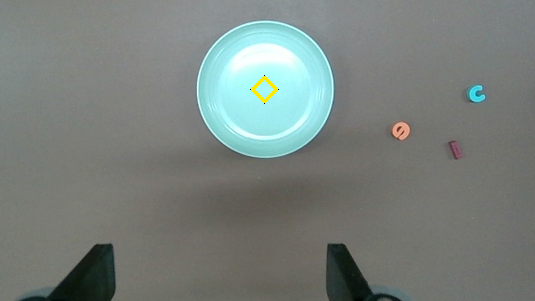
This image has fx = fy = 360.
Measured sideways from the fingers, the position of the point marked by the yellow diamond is 1.5 in to the right.
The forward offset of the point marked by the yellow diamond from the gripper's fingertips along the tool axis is 15.0 in.
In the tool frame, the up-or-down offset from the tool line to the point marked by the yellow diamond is 2.7 in up.
